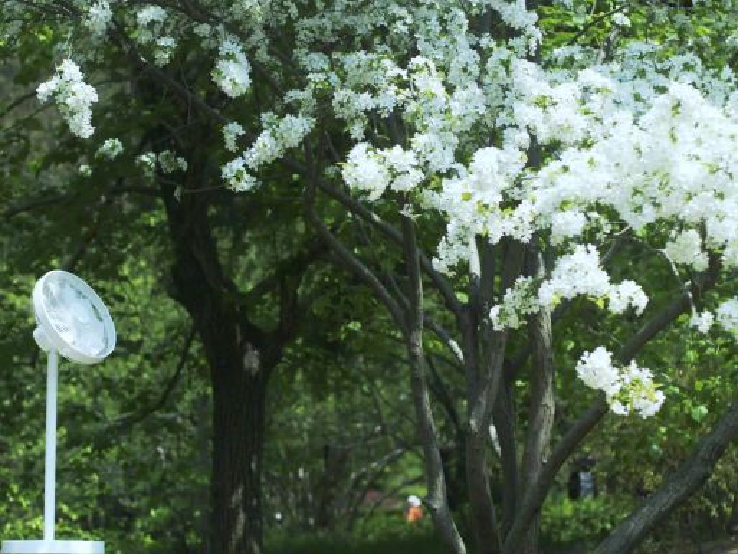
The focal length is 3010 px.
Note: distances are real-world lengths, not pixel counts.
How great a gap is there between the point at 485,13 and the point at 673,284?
537cm

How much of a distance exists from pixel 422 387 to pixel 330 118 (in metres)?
1.65

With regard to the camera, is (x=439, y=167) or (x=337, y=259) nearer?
(x=439, y=167)

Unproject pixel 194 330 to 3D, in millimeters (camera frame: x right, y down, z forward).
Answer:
(-1561, 477, 26998)

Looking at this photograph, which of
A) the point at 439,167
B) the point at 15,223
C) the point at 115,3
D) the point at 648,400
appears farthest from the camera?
the point at 15,223

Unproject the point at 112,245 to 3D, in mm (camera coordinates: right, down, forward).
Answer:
(-2347, -290, 27582)

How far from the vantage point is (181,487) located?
123ft

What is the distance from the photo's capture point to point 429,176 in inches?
559

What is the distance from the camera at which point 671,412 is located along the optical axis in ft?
66.9

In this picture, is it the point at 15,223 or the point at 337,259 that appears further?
the point at 15,223

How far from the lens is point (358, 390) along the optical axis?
3891 cm

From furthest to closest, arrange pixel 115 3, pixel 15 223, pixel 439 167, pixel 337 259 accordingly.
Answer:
pixel 15 223, pixel 337 259, pixel 115 3, pixel 439 167

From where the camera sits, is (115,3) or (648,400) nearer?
(648,400)

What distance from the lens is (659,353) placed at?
22.1 m

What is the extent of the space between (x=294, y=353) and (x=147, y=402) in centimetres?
146

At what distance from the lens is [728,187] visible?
11.8 metres

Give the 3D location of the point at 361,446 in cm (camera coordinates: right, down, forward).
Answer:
(-11, 254, 4510)

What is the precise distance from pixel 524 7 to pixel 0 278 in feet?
36.7

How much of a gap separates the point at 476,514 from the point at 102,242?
36.5ft

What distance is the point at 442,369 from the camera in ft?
121

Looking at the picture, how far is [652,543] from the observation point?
24.2 m

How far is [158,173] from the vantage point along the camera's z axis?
2475 centimetres

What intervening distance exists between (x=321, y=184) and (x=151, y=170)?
9.59 ft
